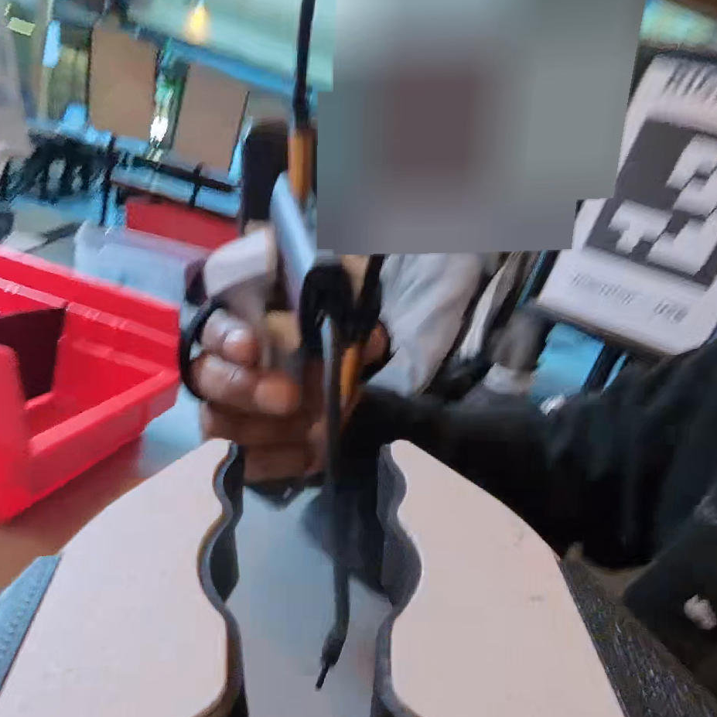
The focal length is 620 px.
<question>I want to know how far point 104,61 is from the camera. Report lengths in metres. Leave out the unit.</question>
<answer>2.399</answer>
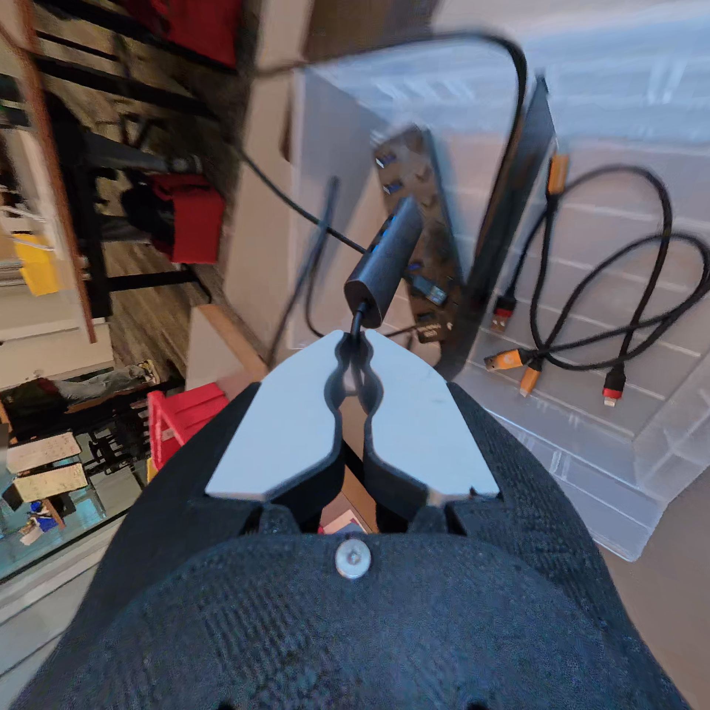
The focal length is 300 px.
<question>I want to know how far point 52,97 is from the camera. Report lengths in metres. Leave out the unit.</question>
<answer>1.051</answer>
